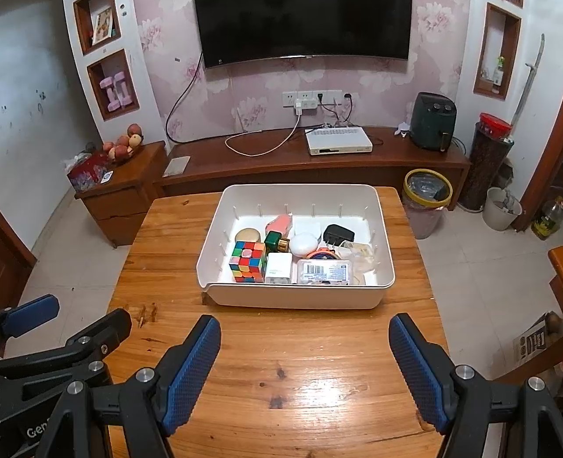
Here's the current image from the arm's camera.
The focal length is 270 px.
Looking through the camera, the white bin @ [302, 298] is about 40.6cm away.
Looking through the camera, the puzzle cube @ [248, 261] is about 45.8cm away.
Looking through the camera, the point at [138, 394] is about 6.4cm away.
Looking through the camera, the point at [255, 451] is about 28.7cm away.
